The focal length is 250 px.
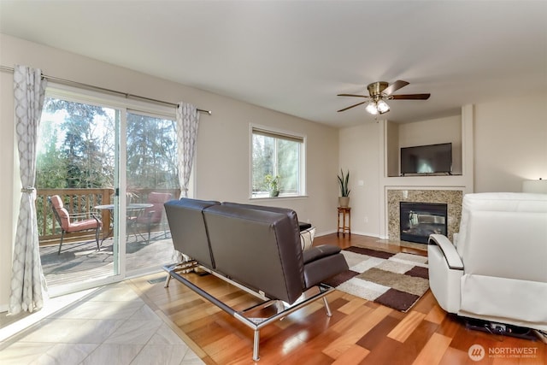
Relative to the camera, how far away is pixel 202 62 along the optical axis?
2891mm

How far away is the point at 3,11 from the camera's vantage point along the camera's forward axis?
79.7 inches

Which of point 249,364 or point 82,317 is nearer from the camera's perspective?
point 249,364

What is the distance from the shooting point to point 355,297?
256cm

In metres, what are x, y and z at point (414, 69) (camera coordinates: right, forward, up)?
(1.72, 3.02, 1.37)

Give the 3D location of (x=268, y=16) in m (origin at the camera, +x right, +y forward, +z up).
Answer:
(-0.04, 2.08, 1.39)

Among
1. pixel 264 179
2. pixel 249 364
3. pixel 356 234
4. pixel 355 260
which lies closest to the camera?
pixel 249 364

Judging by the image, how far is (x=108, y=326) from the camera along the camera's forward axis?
2.05 metres

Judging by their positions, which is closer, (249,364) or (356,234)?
(249,364)

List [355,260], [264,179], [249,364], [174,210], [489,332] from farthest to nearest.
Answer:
[264,179] → [355,260] → [174,210] → [489,332] → [249,364]

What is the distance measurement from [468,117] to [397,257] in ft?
9.28

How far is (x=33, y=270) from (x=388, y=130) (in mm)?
5957

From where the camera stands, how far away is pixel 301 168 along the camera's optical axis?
5.41 m

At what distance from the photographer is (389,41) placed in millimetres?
2434

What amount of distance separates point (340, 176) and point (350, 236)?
1497 mm

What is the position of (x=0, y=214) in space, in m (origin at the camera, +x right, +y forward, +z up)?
(-2.52, 2.30, -0.30)

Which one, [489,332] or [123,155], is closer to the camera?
[489,332]

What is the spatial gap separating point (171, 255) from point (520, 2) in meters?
4.42

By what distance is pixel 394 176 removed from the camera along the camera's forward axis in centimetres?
534

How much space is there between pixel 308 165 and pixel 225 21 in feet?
12.0

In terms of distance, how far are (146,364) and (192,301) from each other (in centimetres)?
85

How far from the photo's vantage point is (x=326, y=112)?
489 centimetres

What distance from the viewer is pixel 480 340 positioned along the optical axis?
1.85 metres
